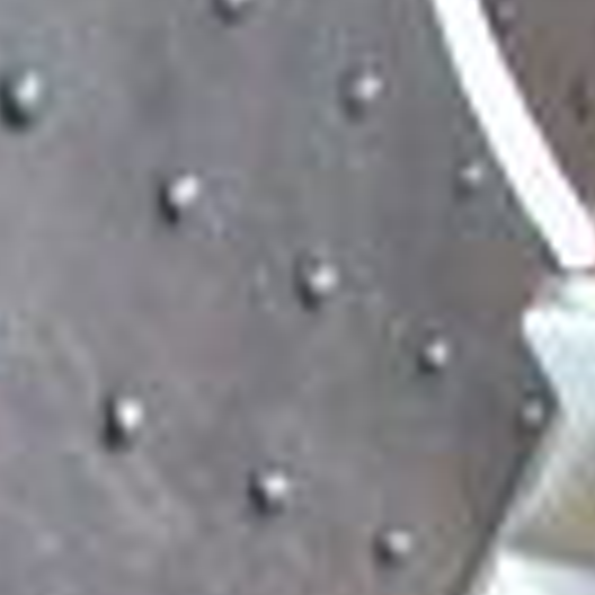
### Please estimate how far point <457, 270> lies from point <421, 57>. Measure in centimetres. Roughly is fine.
The straight-line distance between point <457, 270> and point <421, 57> is 3 cm.

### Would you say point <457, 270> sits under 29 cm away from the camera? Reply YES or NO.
YES

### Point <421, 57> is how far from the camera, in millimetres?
Point <421, 57> appears at a camera distance of 156 mm.

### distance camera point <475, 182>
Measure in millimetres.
The distance from the camera to point <475, 182> is 163 mm.

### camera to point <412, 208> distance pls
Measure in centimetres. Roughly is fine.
The estimated depth of point <412, 208> from the camera is 15 cm.

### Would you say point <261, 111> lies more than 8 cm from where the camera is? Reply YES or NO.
YES

